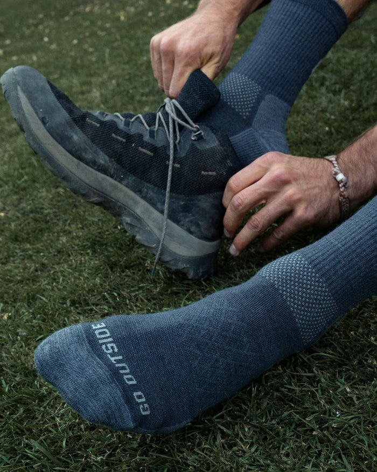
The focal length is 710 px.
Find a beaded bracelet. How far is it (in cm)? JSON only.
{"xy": [341, 187], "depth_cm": 70.2}
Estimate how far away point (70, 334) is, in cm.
57.5
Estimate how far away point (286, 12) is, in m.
0.791
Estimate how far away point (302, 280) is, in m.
0.591
